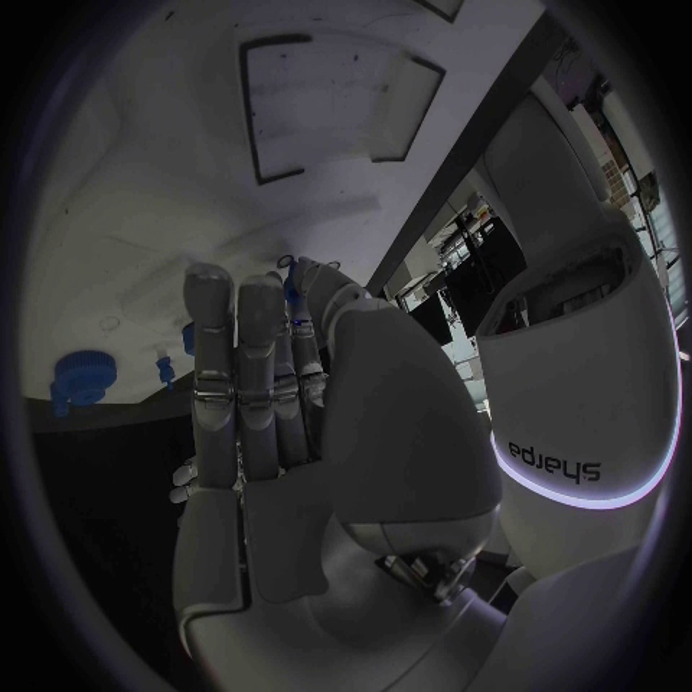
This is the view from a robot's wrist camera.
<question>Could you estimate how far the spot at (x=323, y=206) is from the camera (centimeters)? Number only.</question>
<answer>10.6</answer>
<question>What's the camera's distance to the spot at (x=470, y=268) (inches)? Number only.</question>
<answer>38.7</answer>
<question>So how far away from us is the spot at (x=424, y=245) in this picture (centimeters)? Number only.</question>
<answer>143.1</answer>
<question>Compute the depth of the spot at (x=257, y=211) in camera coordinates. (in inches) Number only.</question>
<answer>3.4</answer>
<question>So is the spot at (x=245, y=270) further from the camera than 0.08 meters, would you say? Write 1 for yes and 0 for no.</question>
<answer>1</answer>
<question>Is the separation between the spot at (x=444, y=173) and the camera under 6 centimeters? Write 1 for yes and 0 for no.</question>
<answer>0</answer>
